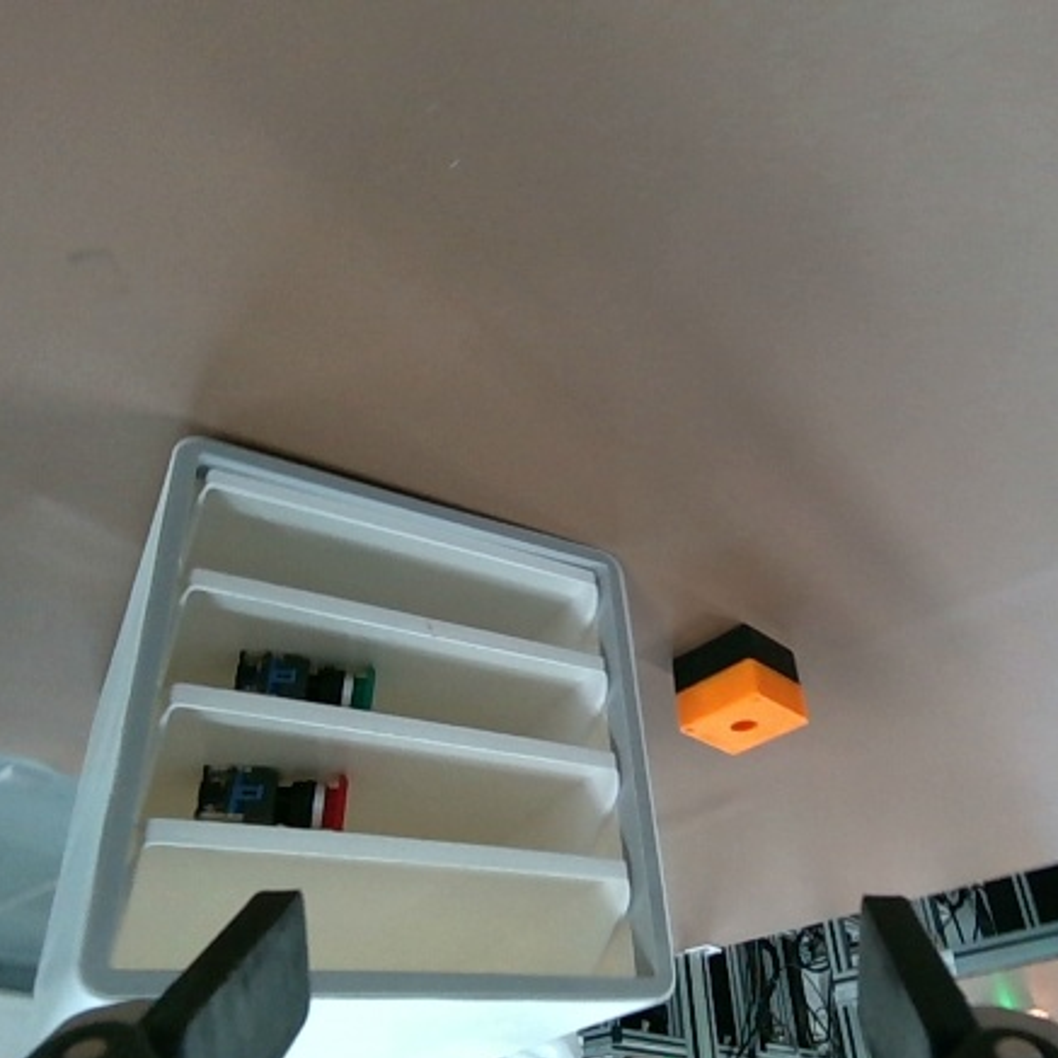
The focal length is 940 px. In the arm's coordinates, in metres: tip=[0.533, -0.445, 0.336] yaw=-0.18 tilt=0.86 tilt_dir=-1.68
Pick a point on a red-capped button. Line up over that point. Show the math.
Red-capped button: pixel (277, 795)
Going straight down, the gripper lands at: (534, 39)
Offset right in the picture ~ -0.179 m
Offset up in the picture ~ -0.314 m
Picture right, in the arm's axes = (cos(yaw), sin(yaw)) = (cos(-0.18), sin(-0.18)) = (0.984, -0.179)
Picture up, in the arm's axes = (-sin(yaw), cos(yaw)) = (0.179, 0.984)
Move = offset right * picture right + offset up * picture up = -0.179 * (0.984, -0.179) + (-0.314) * (0.179, 0.984) = (-0.232, -0.277) m
New position = tip + move = (0.533, -0.445) + (-0.232, -0.277) = (0.301, -0.722) m
Length of the move = sqrt((-0.232)**2 + (-0.277)**2) = 0.361 m
Lined up already (within 0.02 m)? 0.361 >= 0.02, so no
